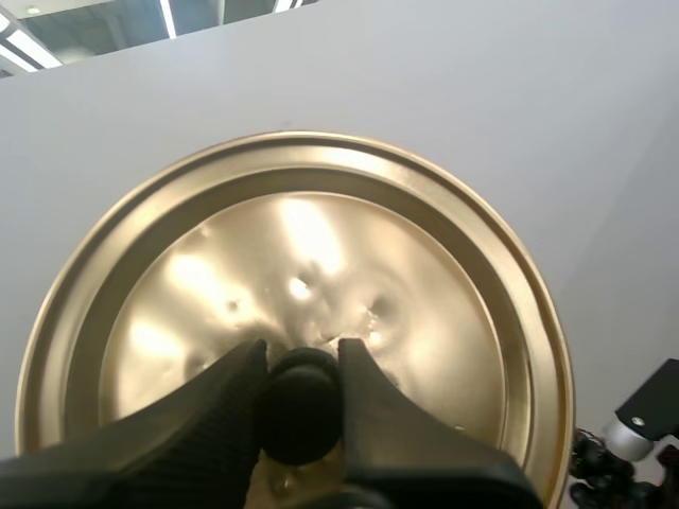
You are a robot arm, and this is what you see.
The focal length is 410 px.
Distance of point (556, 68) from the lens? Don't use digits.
forty-six centimetres

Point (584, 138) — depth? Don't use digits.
forty-eight centimetres

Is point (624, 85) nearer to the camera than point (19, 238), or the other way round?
point (19, 238)

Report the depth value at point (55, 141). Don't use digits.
thirty-five centimetres

